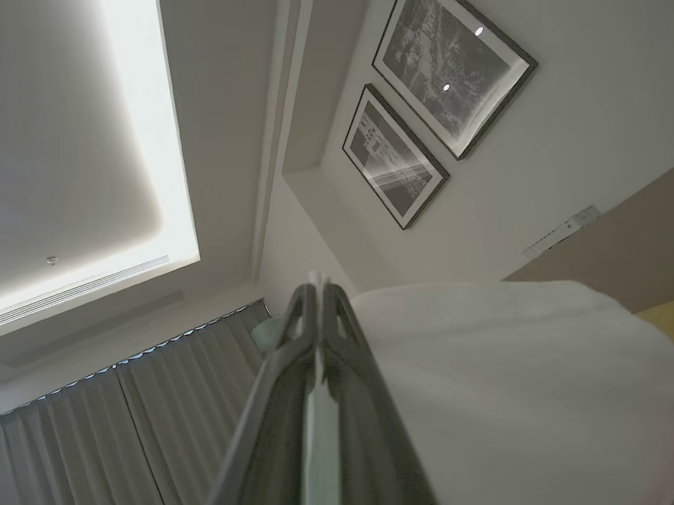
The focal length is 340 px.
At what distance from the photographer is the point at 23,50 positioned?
125.2 cm

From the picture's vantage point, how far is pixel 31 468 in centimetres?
246.1

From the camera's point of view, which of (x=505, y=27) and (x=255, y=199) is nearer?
(x=505, y=27)

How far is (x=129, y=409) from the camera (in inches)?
113.31

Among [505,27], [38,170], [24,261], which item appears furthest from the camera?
[24,261]

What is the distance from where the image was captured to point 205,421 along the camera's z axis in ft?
9.85

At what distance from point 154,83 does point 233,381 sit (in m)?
2.65

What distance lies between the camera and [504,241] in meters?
1.37

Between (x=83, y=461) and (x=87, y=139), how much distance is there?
103.69 inches

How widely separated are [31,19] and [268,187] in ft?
4.70

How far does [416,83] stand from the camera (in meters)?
1.41

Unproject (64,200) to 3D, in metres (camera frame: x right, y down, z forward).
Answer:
(-1.578, -0.303, 1.882)

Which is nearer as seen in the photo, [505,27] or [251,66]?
[505,27]

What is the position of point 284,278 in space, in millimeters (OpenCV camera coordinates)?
(-443, 222, 2871)

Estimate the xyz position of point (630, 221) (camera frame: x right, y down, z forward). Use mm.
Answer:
(652, -69, 783)

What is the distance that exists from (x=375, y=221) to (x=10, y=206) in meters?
2.02

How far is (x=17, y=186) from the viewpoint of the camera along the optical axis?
1666mm

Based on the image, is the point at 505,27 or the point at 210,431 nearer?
the point at 505,27

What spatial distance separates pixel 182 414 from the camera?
9.782 ft

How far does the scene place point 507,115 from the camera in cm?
120.0

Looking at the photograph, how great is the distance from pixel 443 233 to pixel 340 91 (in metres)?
0.93

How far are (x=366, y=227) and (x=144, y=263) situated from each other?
72.40 inches

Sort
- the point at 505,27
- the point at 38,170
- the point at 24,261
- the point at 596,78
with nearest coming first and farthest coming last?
the point at 596,78, the point at 505,27, the point at 38,170, the point at 24,261
